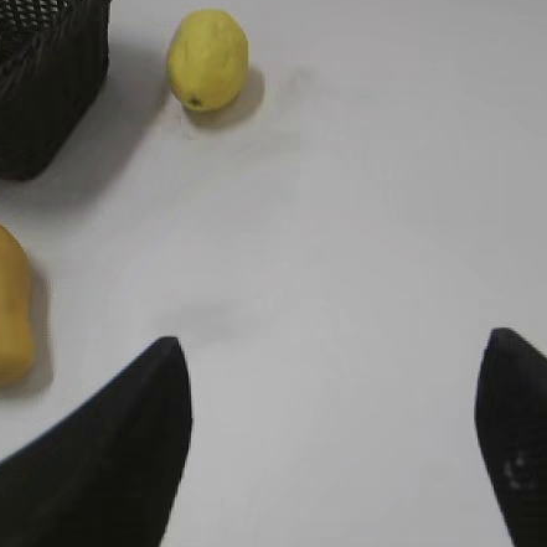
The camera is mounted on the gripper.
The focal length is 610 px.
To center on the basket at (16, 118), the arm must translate left.
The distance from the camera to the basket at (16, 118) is 15 inches.
